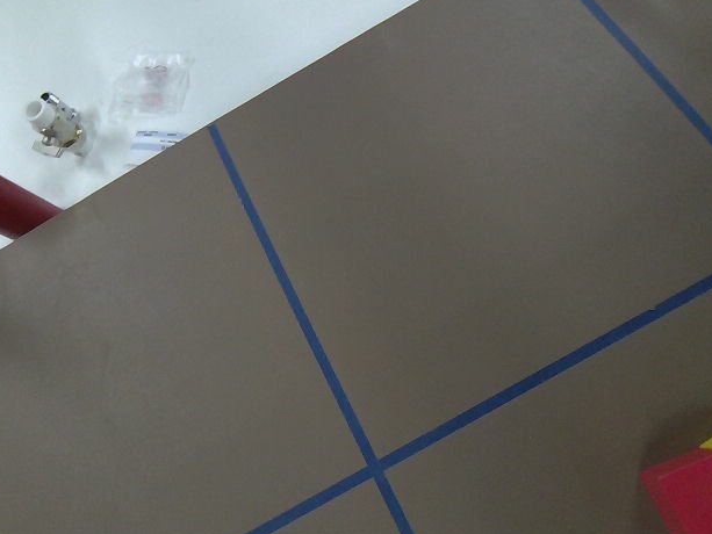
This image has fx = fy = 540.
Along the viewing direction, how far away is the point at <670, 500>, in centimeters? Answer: 36.7
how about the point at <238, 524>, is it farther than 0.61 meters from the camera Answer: Nope
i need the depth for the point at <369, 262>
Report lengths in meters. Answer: 0.517
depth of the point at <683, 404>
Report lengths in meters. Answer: 0.428
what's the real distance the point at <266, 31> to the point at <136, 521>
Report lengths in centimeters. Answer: 61.4
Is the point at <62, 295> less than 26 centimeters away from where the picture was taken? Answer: Nope
